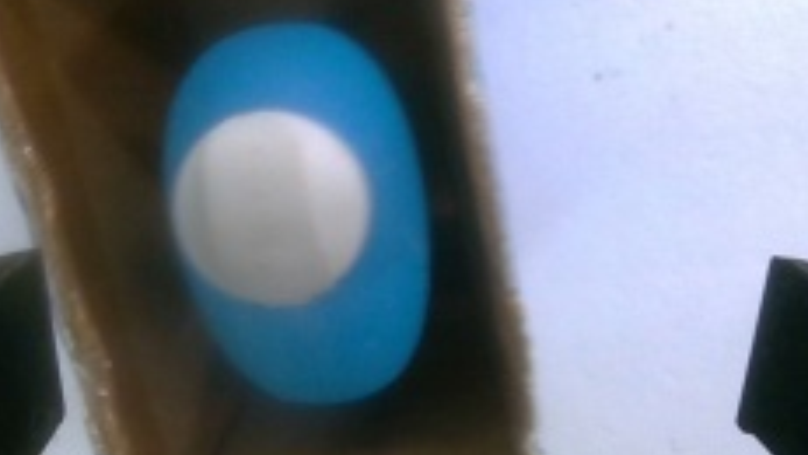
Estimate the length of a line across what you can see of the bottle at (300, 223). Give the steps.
Physical size ≈ 8.0 cm
Endpoints: (270, 27), (328, 404)
Apparent size = √((328 − 270)² + (404 − 27)²) = 381 px
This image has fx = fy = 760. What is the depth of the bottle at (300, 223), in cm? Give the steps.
Distance = focal length × physical size / apparent size = 760 × 8.0 / 381 = 16.0 cm
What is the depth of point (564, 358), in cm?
31.7
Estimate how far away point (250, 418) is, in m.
0.25
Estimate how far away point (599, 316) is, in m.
0.31
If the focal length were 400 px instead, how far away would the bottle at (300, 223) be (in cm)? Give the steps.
Distance = focal length × physical size / apparent size = 400 × 8.0 / 381 = 8.4 cm
